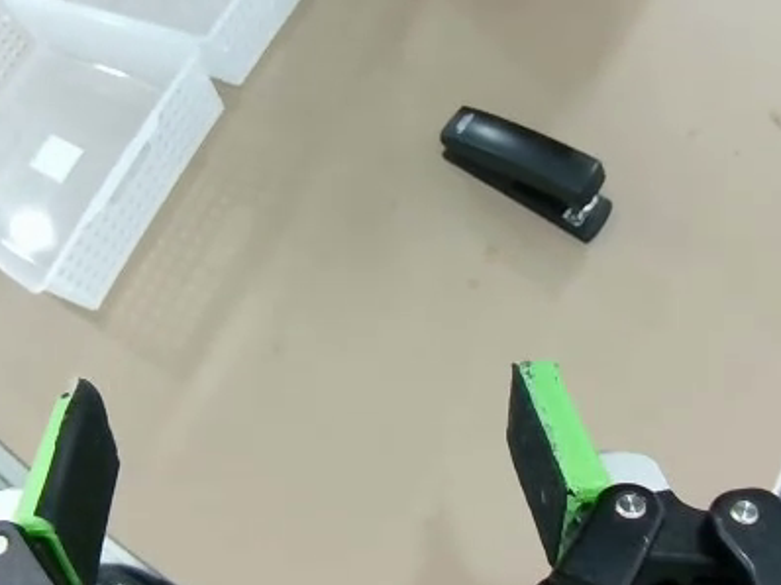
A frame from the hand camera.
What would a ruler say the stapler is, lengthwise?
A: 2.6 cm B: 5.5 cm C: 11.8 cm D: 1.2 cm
C
